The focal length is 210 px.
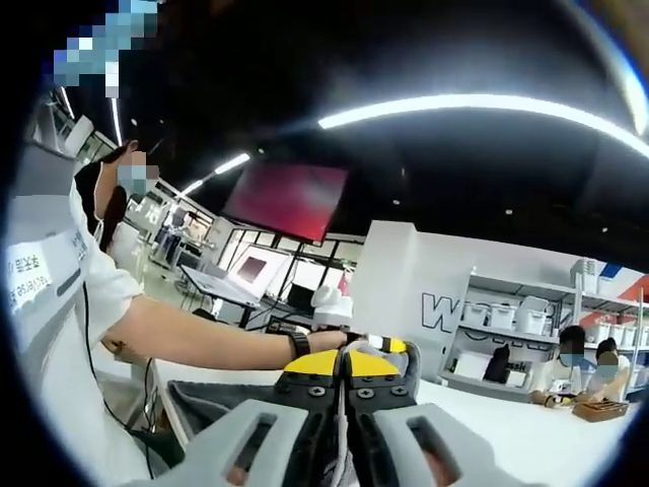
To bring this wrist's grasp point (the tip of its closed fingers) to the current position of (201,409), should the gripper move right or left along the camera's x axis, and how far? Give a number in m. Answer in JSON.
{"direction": "left", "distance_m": 0.187}

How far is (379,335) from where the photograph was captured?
2.675m

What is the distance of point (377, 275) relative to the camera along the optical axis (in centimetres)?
302.3

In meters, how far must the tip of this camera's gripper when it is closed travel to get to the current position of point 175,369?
0.357

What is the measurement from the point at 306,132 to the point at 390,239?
1.962m

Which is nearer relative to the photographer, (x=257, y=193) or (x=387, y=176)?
(x=257, y=193)

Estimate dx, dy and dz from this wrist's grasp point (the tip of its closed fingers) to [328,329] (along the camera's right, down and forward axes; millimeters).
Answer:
(-27, 75, 226)

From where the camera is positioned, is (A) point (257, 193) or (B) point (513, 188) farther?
(B) point (513, 188)

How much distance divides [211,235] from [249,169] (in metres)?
5.270

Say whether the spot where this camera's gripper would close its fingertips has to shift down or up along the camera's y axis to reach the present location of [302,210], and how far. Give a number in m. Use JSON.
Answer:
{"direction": "up", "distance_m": 0.229}

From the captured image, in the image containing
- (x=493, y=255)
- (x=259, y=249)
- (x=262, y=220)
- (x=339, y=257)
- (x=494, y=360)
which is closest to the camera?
(x=262, y=220)

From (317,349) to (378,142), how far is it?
2.481 m

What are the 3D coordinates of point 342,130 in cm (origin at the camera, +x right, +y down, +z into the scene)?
(5.8, -148.3, 226.7)

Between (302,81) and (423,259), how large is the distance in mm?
2831

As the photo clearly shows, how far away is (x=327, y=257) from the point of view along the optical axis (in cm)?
461.6

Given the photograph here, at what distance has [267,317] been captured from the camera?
2.319m

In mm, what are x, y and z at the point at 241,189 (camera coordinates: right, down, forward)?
(-493, -334, 992)

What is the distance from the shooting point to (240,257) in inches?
39.70

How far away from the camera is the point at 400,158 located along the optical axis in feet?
7.696

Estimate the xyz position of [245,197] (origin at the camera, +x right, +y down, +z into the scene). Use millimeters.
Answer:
(-450, -278, 961)

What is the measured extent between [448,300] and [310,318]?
193.1 centimetres

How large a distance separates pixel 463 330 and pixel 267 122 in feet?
12.563

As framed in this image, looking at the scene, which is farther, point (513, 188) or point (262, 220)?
point (513, 188)

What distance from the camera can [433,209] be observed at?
2.830 m

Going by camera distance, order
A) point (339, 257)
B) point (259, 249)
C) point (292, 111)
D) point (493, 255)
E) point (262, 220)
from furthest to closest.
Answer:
point (339, 257) → point (493, 255) → point (292, 111) → point (259, 249) → point (262, 220)

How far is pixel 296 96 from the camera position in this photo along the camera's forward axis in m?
1.951

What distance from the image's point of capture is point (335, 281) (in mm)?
4229
